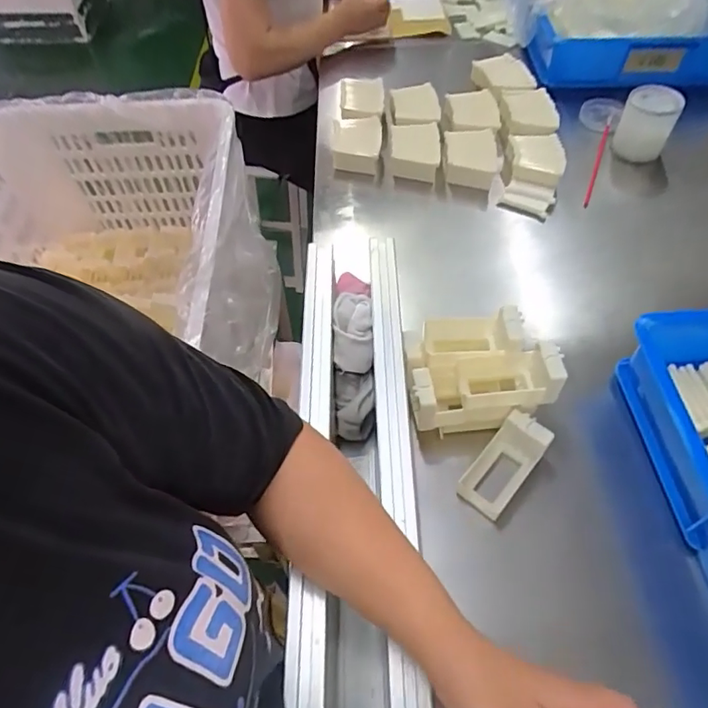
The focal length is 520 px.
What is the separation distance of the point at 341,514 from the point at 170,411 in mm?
147

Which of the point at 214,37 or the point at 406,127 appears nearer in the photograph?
the point at 406,127

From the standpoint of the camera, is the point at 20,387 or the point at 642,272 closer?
the point at 20,387

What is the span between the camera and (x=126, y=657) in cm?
21.5

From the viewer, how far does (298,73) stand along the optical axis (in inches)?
48.97

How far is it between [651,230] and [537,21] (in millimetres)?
495

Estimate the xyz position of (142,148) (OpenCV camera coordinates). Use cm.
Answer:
(-33.7, -32.8, 83.8)

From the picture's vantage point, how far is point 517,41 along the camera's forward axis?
1202 mm

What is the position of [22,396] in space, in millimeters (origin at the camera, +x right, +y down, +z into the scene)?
(-125, 16, 197)

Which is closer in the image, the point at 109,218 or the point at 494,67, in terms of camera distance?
the point at 109,218

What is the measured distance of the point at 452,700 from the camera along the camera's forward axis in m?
0.301

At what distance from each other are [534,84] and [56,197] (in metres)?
0.902

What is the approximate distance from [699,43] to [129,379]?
3.887ft

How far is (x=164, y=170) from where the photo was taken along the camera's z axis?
88.0 centimetres

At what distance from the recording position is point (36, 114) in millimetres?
776

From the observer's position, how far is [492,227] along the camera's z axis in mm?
911

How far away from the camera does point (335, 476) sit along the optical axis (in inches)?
14.58

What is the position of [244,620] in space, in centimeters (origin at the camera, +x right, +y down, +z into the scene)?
(-5.7, 13.8, 27.2)

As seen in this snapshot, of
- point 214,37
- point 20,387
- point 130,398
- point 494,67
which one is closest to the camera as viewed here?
point 20,387

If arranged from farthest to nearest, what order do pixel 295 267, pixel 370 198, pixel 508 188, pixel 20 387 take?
pixel 295 267, pixel 370 198, pixel 508 188, pixel 20 387

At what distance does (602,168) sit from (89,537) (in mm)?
994

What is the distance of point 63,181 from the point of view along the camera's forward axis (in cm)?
88.1

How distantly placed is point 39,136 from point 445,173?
0.651 meters
